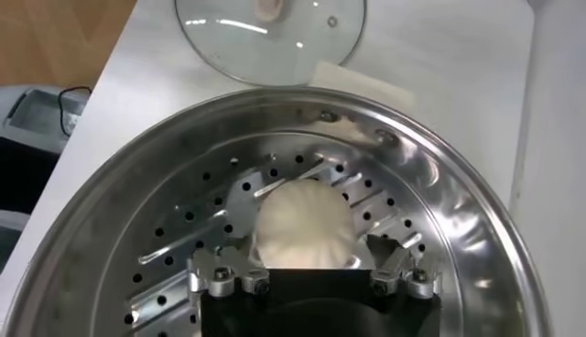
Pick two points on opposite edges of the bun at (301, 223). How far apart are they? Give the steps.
True span ~ 7.9 cm
Edge pixels: (255, 223), (354, 223)
Apparent span = 354 - 255 = 99 px
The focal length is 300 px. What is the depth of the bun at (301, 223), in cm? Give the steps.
Distance from the camera = focal length * true span / apparent span = 300 * 7.9 / 99 = 23.9 cm
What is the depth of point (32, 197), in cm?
76.4
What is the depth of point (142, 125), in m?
0.397
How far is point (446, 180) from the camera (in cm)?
20.9
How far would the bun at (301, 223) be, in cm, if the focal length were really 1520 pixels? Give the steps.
Distance from the camera = focal length * true span / apparent span = 1520 * 7.9 / 99 = 121.3 cm
